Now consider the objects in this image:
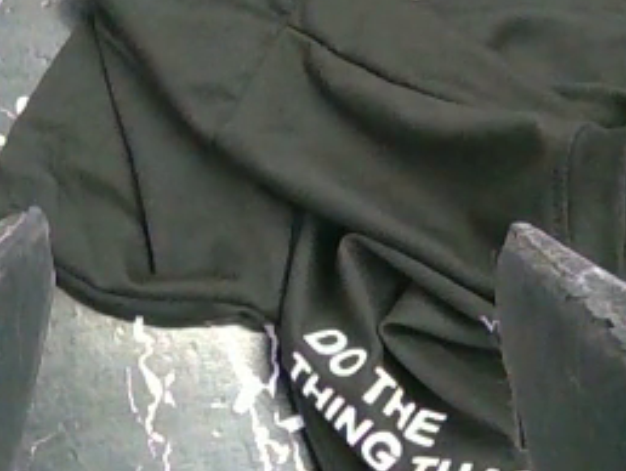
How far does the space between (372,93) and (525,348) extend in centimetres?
20.7

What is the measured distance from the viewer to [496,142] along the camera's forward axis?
0.30 meters

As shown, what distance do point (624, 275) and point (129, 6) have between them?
0.21 metres

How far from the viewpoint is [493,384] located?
0.31 meters

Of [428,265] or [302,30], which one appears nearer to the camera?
[428,265]

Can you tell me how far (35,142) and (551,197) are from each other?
186 millimetres

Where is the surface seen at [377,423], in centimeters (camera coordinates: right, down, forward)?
(2.0, 5.8, 30.9)

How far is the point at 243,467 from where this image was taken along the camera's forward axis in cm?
34.5

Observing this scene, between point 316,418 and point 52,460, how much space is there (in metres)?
0.09

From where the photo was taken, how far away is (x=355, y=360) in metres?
0.32

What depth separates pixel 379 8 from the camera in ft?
1.14

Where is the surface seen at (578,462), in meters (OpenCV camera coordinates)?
(0.030, 0.025, 0.112)

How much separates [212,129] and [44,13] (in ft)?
0.29

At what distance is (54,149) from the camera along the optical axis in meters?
0.35

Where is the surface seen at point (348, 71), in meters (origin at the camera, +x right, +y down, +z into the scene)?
(0.013, -0.059, 0.339)

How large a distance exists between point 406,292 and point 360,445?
0.166 feet

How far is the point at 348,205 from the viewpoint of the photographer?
327 millimetres

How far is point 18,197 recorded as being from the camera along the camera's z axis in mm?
341

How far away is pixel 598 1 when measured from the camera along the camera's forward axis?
40.0 centimetres
